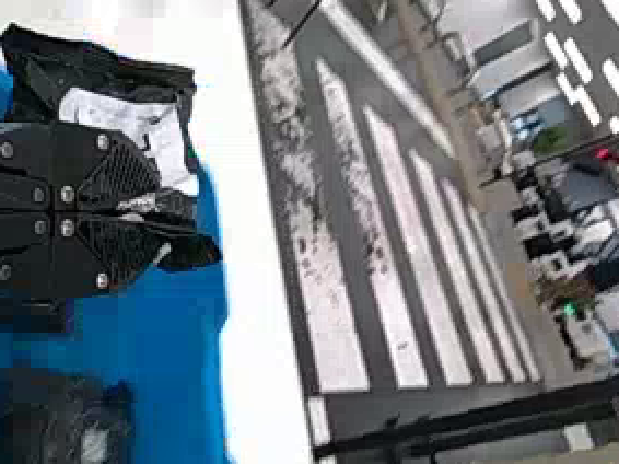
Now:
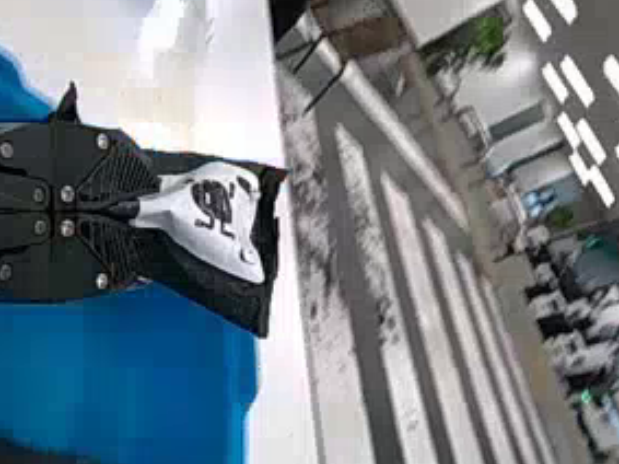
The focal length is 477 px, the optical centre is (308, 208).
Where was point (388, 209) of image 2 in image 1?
[372, 141]
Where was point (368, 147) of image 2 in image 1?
[350, 80]
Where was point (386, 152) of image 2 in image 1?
[369, 83]
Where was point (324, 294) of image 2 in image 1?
[313, 229]
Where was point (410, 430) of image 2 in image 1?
[400, 351]
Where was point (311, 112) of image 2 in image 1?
[290, 46]
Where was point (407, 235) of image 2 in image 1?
[393, 166]
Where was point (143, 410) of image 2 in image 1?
[129, 337]
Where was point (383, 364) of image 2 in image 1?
[374, 292]
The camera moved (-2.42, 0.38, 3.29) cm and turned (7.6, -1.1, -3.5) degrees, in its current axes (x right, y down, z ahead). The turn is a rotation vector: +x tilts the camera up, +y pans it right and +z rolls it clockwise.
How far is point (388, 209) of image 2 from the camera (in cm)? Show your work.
In image 1: (372, 141)
Lens distortion: small
With the camera's turn undone = (372, 141) rotated by (-7.6, 1.1, 3.5) degrees = (383, 209)
Disparity in x = 383 - 388 = -5 px, too small to triangulate
Depth ≈ 369.0 cm
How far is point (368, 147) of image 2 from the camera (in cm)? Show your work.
In image 1: (350, 80)
Lens distortion: small
With the camera's turn undone = (350, 80) rotated by (-7.6, 1.1, 3.5) degrees = (364, 149)
Disparity in x = 364 - 368 = -4 px, too small to triangulate
Depth ≈ 393.5 cm
